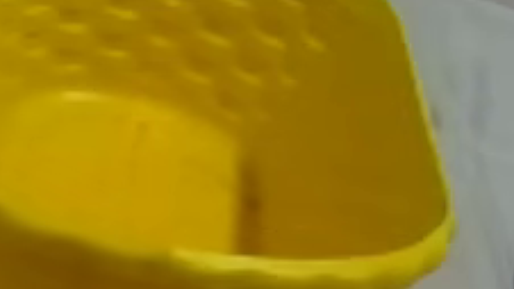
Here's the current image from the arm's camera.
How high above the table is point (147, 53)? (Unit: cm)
3.1
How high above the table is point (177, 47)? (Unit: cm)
3.8
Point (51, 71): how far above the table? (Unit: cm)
1.8
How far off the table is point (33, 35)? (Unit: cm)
3.8
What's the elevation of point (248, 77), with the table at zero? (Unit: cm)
3.6
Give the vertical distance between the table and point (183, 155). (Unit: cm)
0.0
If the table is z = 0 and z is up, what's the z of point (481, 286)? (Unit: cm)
0.0
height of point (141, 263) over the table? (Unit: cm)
11.0
